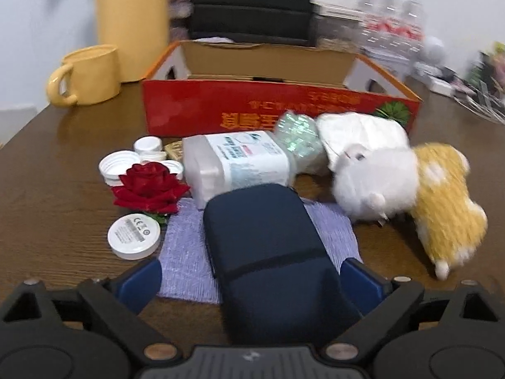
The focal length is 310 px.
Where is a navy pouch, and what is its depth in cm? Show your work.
Location: (273, 254)
Opposite edges: (216, 282), (329, 256)
Apparent size = sqrt((329 - 216)**2 + (282 - 256)**2) = 116 px
Real size ~ 7.0 cm
Distance from the camera = focal length * real size / apparent size = 310 * 7.0 / 116 = 18.7 cm
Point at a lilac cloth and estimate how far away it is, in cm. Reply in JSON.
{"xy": [190, 254], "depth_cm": 20.7}
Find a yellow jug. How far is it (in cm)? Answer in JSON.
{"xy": [132, 13], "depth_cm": 42.5}
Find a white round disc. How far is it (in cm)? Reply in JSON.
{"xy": [134, 235], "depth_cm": 21.0}
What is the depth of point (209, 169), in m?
0.226
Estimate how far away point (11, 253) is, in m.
0.191
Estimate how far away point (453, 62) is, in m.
0.712
